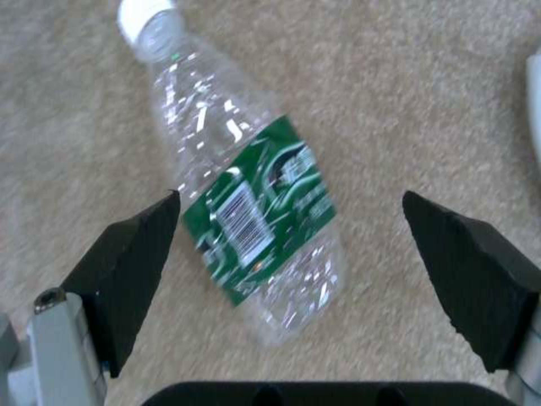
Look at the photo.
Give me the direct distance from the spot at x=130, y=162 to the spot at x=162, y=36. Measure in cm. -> ~6.7 cm.
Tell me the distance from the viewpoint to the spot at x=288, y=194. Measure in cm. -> ~15.8 cm.
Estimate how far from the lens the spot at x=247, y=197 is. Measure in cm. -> ~15.6 cm.
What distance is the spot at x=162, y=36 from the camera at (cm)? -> ~16.7 cm.
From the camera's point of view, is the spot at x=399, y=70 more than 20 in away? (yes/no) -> No.
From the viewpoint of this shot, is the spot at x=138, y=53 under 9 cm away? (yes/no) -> No.
